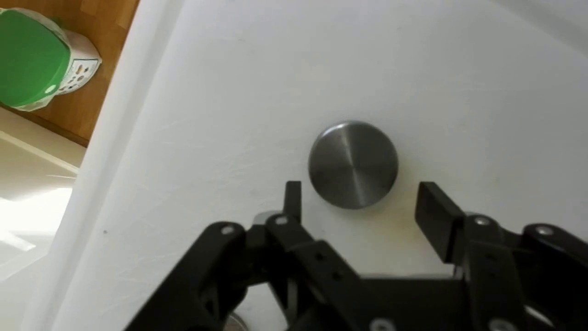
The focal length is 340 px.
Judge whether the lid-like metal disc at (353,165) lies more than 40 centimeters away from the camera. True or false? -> false
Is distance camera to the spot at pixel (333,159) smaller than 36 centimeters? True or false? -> true
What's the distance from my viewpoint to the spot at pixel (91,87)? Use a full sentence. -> Measured from the camera, the spot at pixel (91,87) is 120 centimeters away.
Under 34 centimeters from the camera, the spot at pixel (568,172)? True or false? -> true
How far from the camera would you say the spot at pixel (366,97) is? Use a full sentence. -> Relative to the camera, the spot at pixel (366,97) sits at a depth of 17 centimeters.
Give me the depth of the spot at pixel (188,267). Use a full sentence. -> The distance from the camera to the spot at pixel (188,267) is 10 centimeters.
